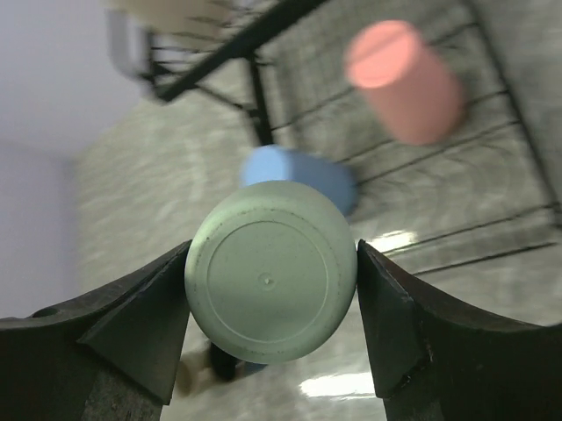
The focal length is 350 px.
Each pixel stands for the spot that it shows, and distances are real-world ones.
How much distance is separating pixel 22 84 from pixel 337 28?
2.021 feet

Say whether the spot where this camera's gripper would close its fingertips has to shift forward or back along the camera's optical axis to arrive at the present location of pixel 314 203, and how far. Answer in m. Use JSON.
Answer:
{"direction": "back", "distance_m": 0.034}

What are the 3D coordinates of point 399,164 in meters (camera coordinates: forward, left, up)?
(0.420, -0.137, 0.054)

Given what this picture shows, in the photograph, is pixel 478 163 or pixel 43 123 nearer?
pixel 478 163

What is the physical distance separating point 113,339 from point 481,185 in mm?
386

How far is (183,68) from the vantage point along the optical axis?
0.28m

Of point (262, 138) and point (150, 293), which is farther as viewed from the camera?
point (262, 138)

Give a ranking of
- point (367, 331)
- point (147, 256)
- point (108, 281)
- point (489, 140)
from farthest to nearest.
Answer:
point (108, 281)
point (147, 256)
point (489, 140)
point (367, 331)

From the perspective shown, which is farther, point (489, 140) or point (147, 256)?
point (147, 256)

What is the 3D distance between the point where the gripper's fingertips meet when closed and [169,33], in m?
0.26

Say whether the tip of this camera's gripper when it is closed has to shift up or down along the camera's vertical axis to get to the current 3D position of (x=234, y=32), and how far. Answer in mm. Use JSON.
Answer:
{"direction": "up", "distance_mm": 147}

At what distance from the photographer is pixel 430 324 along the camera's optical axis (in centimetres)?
7.0

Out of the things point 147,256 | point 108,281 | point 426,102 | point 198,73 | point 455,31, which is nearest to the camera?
point 198,73

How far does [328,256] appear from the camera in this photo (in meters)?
0.11

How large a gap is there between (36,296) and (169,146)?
1.557 feet

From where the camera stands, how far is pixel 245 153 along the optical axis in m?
0.57

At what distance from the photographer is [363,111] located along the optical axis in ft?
1.50

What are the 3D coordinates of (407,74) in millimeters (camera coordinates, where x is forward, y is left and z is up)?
(281, -98, 110)

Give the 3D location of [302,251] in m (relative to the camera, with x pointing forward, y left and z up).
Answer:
(0.112, -0.005, -0.014)

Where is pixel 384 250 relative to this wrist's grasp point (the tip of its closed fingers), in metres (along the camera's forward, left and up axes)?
(0.270, -0.123, -0.032)

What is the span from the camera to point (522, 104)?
0.36 m

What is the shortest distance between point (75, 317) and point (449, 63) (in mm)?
452

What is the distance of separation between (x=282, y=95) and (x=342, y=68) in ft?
0.34

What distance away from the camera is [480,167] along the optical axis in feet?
1.22

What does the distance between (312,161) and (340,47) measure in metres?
0.22

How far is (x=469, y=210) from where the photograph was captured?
1.223 ft

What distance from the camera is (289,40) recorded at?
54.4 centimetres
